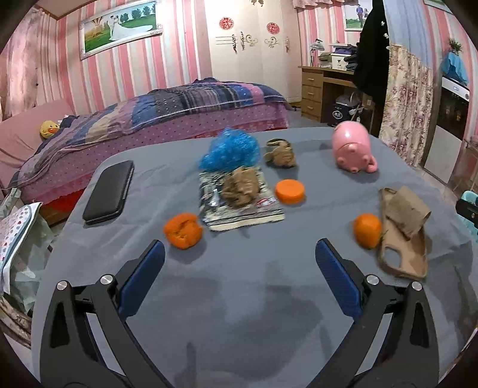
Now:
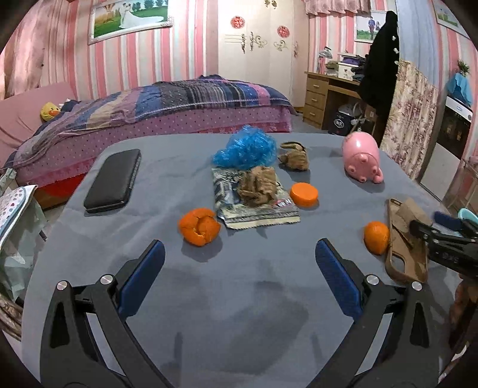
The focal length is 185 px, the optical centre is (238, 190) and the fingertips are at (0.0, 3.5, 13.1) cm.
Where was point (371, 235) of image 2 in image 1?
[361, 229]
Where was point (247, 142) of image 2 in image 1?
[228, 144]
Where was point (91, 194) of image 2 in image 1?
[89, 207]
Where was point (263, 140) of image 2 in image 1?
[245, 140]
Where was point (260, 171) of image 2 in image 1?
[240, 172]
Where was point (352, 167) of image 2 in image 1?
[342, 158]
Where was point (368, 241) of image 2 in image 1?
[358, 235]
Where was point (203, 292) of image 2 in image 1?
[187, 292]
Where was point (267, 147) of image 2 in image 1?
[249, 147]
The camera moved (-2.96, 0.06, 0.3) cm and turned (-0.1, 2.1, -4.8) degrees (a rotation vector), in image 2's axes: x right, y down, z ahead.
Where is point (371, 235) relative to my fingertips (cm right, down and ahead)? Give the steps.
Match in image 1: (361, 229)
Lens distortion: too large to triangulate
Depth by eye ≈ 16.5 cm
Right of the camera ≈ 15.0 cm
Down from the camera ≈ 5.2 cm
Offset = (right, down, depth) − fingertips = (15.0, 5.2, 16.5) − (0.0, 3.5, 13.1) = (15.0, 1.7, 3.4) cm
Between the fingers? no
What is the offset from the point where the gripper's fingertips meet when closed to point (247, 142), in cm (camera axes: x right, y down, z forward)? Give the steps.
Match in image 1: (228, 144)
Lens distortion: small
Without the rotation = (228, 144) rotated by (0.1, -2.1, 4.8) degrees = (225, 143)
Parallax in x = 225 − 247 = -22 px
Pixels from centre = 225 − 238 = -13 px
Depth = (focal length × move right − pixels from centre × move ahead) ÷ parallax = (185 × (-2.96) − (-13) × 0.3) ÷ (-22) = (-547.6 − (-3.9)) ÷ (-22) = -543.7 ÷ (-22) = 24.7 cm
Right of the camera ≈ 1.2 cm
Down from the camera ≈ -6.6 cm
Offset = (right, down, depth) − fingertips = (1.2, -6.6, 24.7) − (0.0, 3.5, 13.1) = (1.2, -10.1, 11.6) cm
Between the fingers? no
